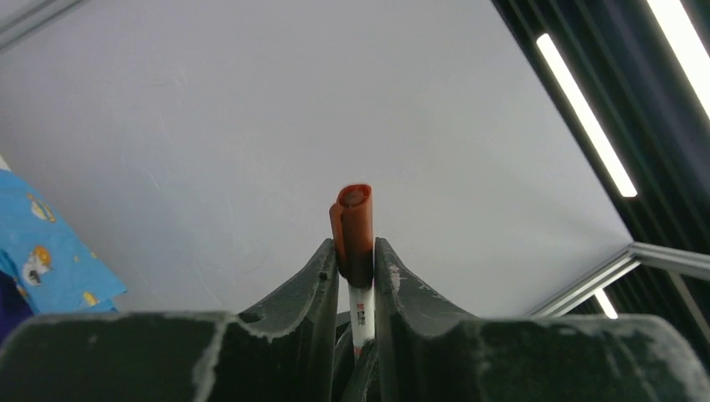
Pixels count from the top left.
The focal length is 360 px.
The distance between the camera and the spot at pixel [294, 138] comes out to 70.7 cm.
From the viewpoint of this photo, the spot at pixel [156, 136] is 69.5 cm away.
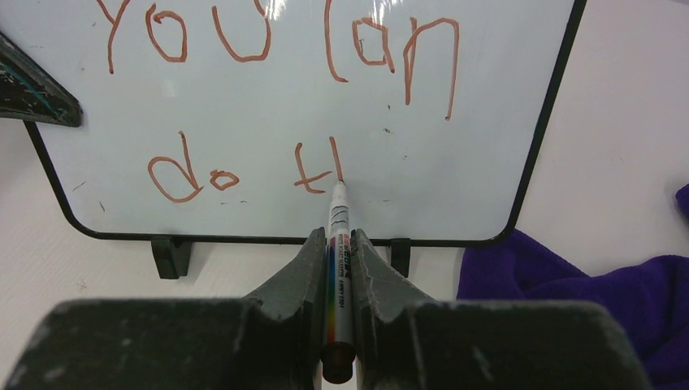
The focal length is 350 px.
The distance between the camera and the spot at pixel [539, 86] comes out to 18.4 cm.
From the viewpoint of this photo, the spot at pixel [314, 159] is 20.5 cm away.
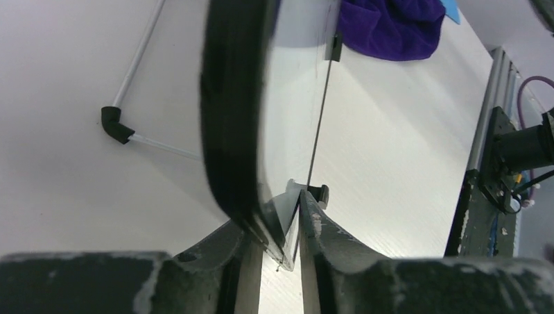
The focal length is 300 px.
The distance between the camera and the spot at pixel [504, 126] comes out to 50.2 cm.
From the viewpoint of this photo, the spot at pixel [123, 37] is 21.4 cm away.
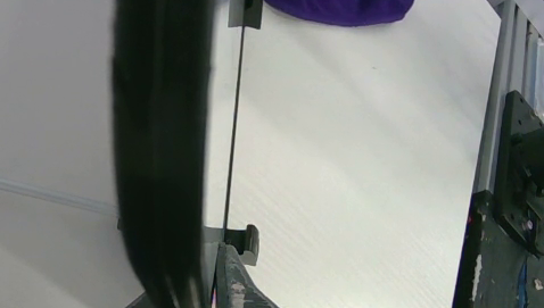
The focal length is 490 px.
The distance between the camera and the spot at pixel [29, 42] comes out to 22.8 cm.
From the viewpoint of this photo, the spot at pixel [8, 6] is 22.9 cm away.
